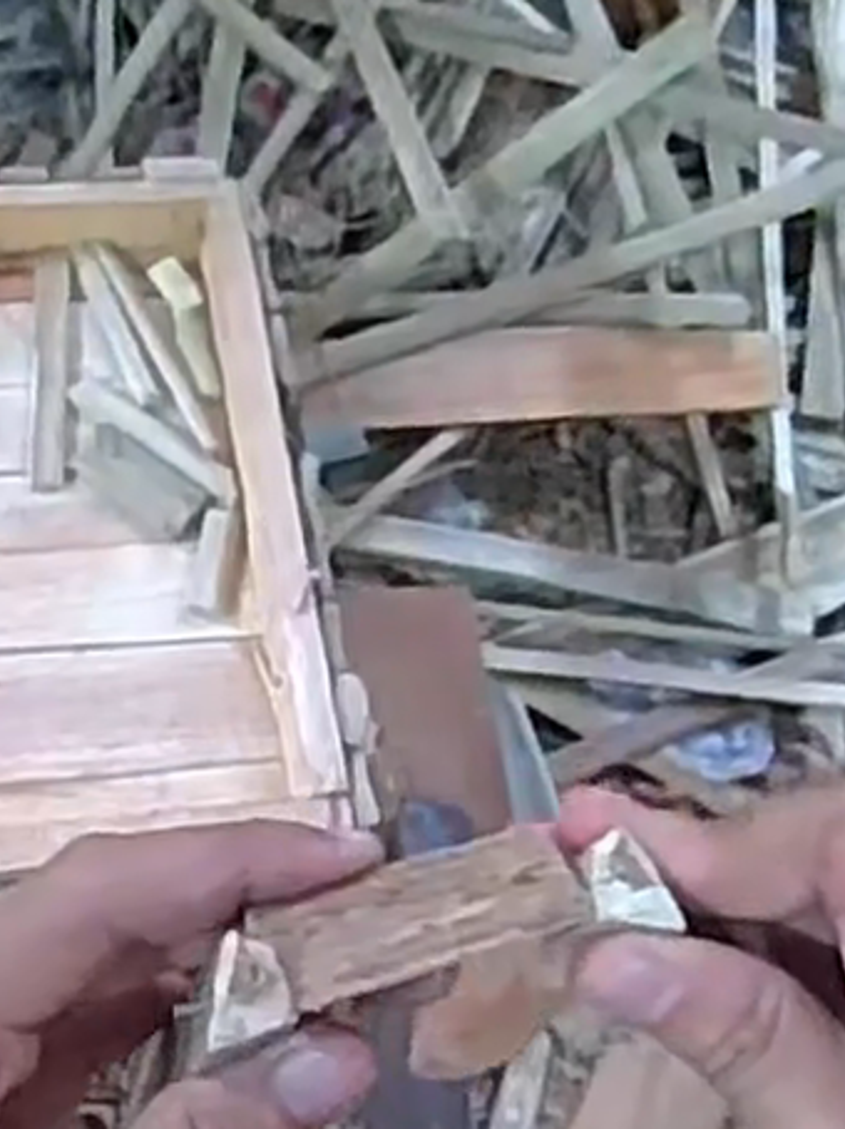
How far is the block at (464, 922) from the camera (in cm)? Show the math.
Edge pixels: (204, 991), (657, 867)
Physical size ~ 6.9 cm
Size in pixels = sqrt((657 - 204)**2 + (991 - 867)**2) = 470 px
Focal length ~ 1730 px
Depth = focal length * physical size / size in pixels = 1730 * 6.9 / 470 = 25.4 cm
